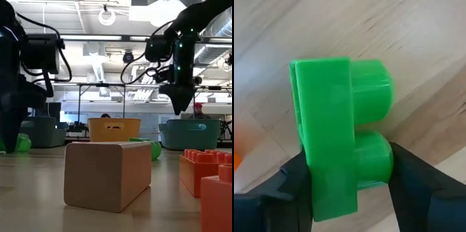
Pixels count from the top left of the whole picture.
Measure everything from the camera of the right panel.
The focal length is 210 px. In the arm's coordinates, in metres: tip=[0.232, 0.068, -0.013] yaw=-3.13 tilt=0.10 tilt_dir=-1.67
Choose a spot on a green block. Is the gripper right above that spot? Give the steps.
Green block: pixel (334, 136)
Spot straight below the gripper: (352, 154)
Offset right in the picture ≈ -0.010 m
Offset up in the picture ≈ 0.019 m
Picture right, in the arm's axes = (cos(yaw), sin(yaw)) = (cos(-3.13), sin(-3.13)) = (-1.000, -0.012)
Picture up, in the arm's axes = (-sin(yaw), cos(yaw)) = (0.012, -1.000)
Move = offset right × picture right + offset up × picture up = -0.010 × (-1.000, -0.012) + 0.019 × (0.012, -1.000) = (0.010, -0.019) m
New position = tip + move = (0.232, 0.068) + (0.010, -0.019) = (0.242, 0.049) m
Length of the move = √(0.010² + (-0.019)²) = 0.021 m
Lined up (within 0.02 m)? 0.021 ≥ 0.02, so no
